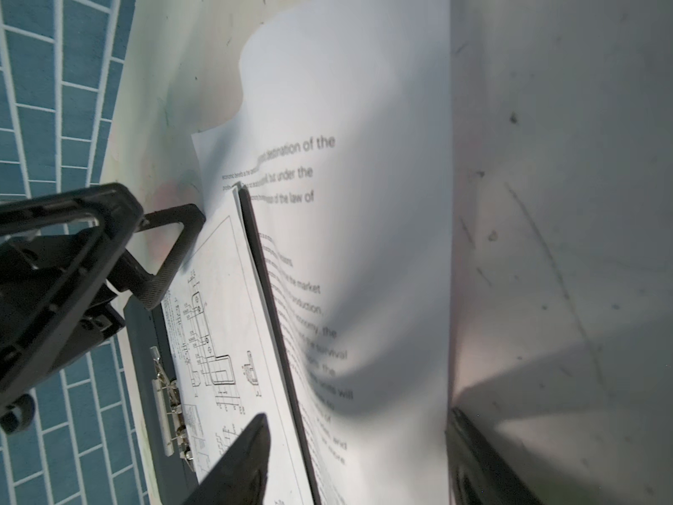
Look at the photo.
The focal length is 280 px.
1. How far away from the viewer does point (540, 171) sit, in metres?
0.07
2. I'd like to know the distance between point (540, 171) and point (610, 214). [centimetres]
2
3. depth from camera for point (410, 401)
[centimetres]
10
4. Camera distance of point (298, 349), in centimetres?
14
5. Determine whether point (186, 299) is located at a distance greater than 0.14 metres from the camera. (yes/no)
yes
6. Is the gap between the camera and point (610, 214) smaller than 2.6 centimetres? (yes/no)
no
